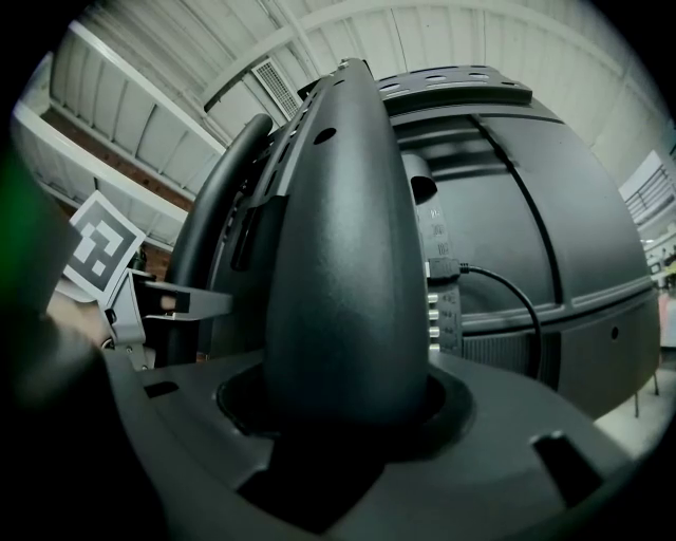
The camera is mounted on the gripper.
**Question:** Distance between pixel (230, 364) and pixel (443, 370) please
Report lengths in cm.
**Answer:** approx. 13.2 centimetres

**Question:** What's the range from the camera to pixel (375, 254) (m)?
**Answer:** approx. 0.088 metres

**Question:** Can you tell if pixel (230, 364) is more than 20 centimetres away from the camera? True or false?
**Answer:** false

